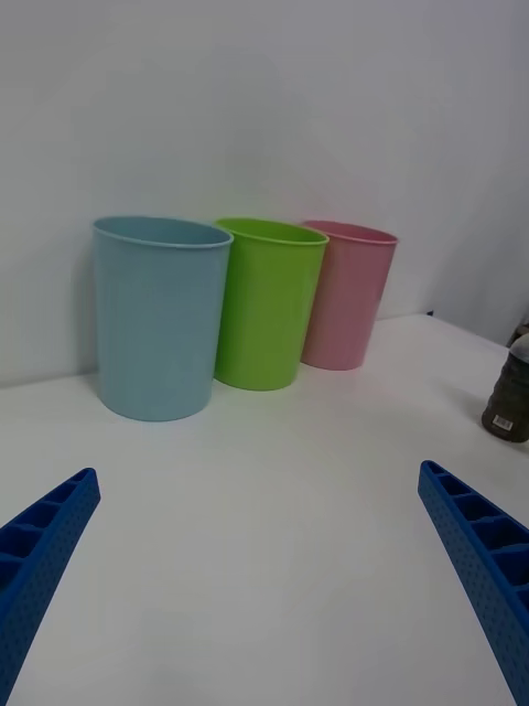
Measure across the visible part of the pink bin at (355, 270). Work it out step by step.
True size ≈ 24.2 cm
Edge pixels: (349, 369), (350, 224)
Size in pixels = sqrt((350 - 349)^2 + (369 - 224)^2) = 145 px
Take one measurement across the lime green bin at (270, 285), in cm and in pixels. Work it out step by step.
True size ≈ 24.6 cm
Edge pixels: (249, 388), (273, 222)
Size in pixels = sqrt((273 - 249)^2 + (388 - 222)^2) = 168 px
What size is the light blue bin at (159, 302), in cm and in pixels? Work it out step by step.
True size ≈ 25.3 cm
Edge pixels: (163, 218), (163, 419)
Size in pixels = 419 - 218 = 201 px
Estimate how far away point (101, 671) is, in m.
0.276
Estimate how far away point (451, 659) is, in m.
0.309
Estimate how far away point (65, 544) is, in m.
0.122
